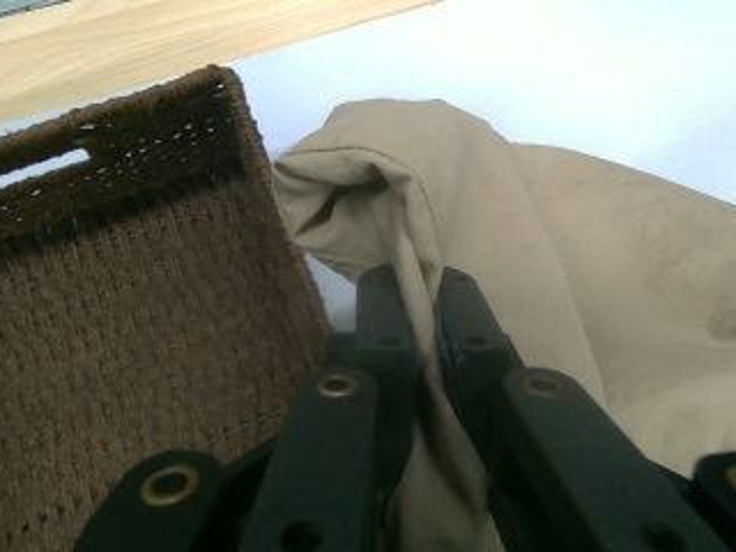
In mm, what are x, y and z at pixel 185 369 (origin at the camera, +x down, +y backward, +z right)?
(65, -347, -128)

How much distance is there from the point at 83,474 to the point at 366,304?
0.33 metres

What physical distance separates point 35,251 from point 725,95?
583 mm

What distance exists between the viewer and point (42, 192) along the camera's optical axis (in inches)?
11.97

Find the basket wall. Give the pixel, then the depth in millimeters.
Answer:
(106, 334), 344 millimeters

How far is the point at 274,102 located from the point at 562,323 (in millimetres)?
333

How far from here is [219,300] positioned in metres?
0.36

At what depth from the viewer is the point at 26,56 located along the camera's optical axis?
38.9cm

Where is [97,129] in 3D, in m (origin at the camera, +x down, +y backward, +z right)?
(-0.078, -0.265, -0.145)

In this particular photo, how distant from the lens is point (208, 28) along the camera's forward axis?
414 mm

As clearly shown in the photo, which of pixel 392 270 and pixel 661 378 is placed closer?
pixel 392 270

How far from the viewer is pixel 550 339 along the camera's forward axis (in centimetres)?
11.8

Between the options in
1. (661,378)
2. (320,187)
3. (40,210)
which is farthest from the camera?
(40,210)

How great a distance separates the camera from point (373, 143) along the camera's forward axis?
0.10 m

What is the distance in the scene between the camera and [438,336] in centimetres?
8.8

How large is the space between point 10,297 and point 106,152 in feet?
0.45

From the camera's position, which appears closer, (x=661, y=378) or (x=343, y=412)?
(x=343, y=412)

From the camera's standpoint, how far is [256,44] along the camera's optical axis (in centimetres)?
41.6
